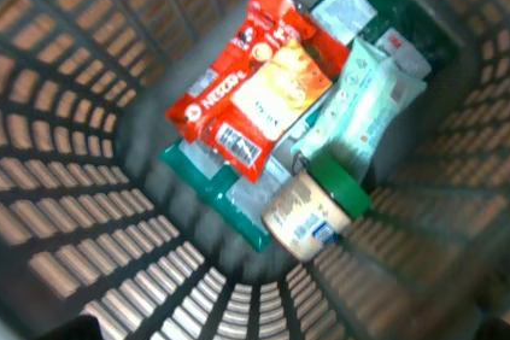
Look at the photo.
The real-world length of the packet located at column 289, row 82 comes to approximately 4.6 inches.
The packet located at column 289, row 82 is approximately 2.2 inches in width.
